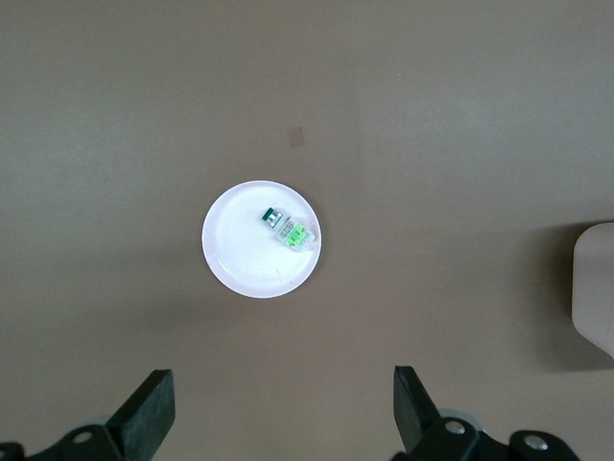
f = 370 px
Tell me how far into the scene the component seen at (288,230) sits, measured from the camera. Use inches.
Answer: 22.1 inches
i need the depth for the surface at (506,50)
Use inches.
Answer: 21.8 inches
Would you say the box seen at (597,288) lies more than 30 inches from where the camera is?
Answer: nope
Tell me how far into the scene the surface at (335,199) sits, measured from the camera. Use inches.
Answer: 22.9 inches
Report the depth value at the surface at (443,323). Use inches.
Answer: 24.1 inches
